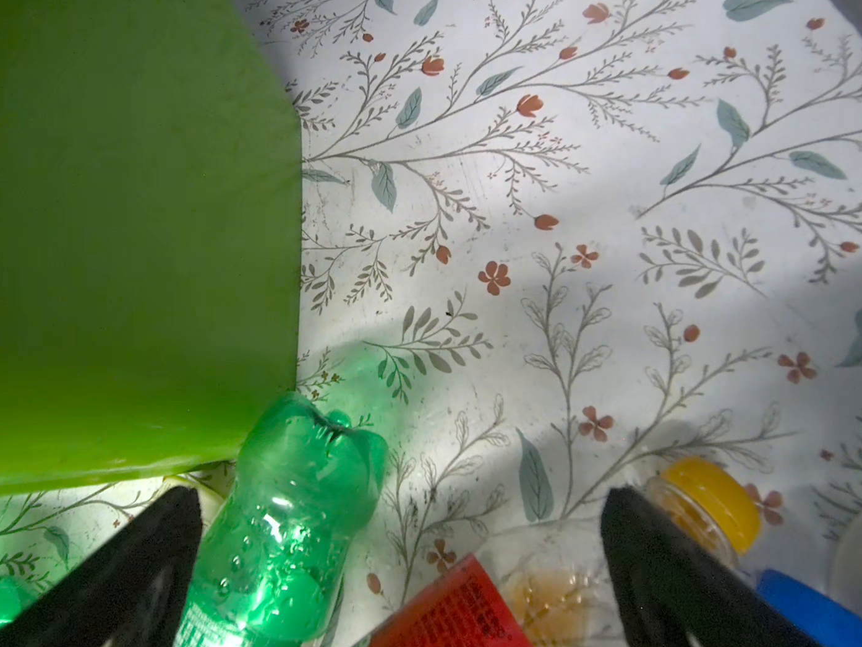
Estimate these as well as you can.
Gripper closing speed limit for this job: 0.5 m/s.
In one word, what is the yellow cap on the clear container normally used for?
Sealing
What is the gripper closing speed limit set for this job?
0.5 m/s
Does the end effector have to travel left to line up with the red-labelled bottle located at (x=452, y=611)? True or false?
False
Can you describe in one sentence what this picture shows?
A close view from a gripper shows a green plastic bottle, a clear bottle with a red label and yellow cap, and a large green object on a white surface with a floral pattern.
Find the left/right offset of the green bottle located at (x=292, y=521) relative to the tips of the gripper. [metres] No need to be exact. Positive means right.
-0.04
